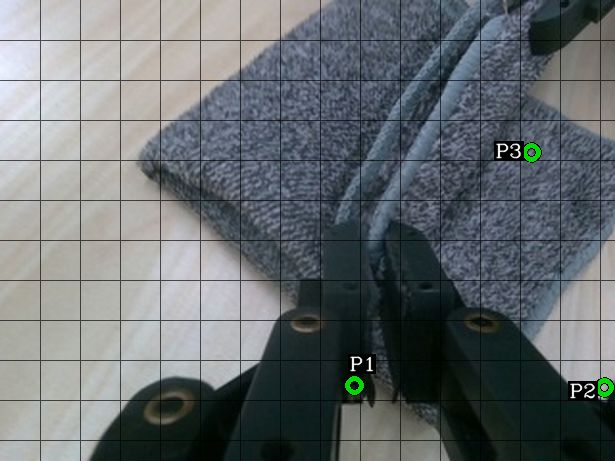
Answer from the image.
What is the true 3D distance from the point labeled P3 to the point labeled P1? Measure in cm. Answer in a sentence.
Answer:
Between the point labeled P3 and the point labeled P1, the distance is 13.7 cm.
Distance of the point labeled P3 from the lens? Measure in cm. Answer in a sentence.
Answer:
The distance from the camera to the point labeled P3 is 16.7 cm.
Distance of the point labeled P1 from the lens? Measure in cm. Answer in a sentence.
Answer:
The point labeled P1 sits 7.8 cm from the camera.
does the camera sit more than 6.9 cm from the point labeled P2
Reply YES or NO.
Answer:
YES
